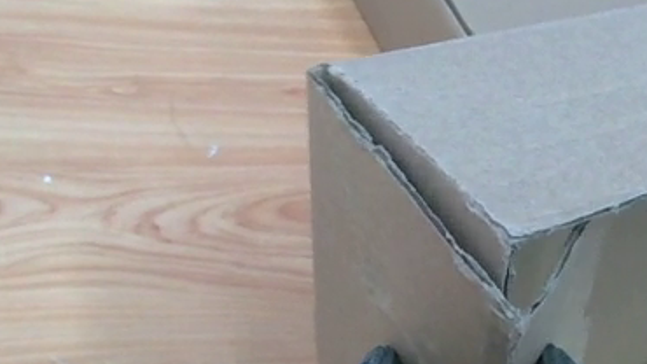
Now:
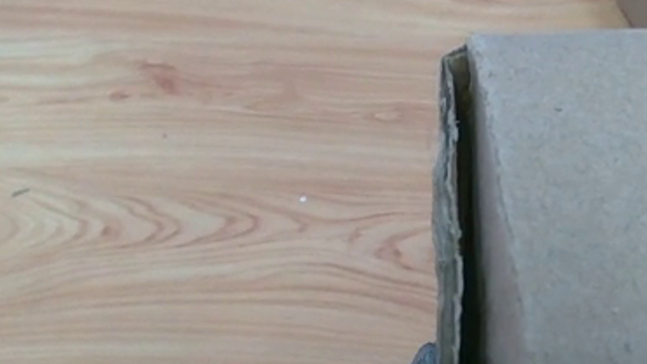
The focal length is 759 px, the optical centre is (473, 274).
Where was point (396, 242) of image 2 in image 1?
[153, 217]
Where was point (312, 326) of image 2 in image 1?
[78, 306]
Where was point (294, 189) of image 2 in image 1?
[35, 169]
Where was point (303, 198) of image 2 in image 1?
[47, 178]
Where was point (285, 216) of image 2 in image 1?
[30, 197]
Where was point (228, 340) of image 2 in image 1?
out of view
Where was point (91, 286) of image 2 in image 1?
out of view
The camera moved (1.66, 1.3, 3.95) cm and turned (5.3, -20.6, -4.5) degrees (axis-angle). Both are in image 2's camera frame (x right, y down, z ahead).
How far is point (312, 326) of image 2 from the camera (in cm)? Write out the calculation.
Match in image 1: (78, 306)
Lens distortion: small
With the camera's turn undone = (78, 306) rotated by (-5.3, 20.6, 4.5) degrees = (376, 352)
Disparity in x = 376 - 312 = 64 px
Pixels from centre = 376 - 473 = -97 px
Depth = (focal length · move right - pixels from centre · move ahead) / disparity = (759 · 1.66 - (-97) · 3.95) / 64 = (1259.94 - (-383.15)) / 64 = 1643.09 / 64 = 25.7 cm
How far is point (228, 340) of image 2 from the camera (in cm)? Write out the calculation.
Match in image 1: out of view, so can't triangulate
Depth by eye ≈ 26.1 cm
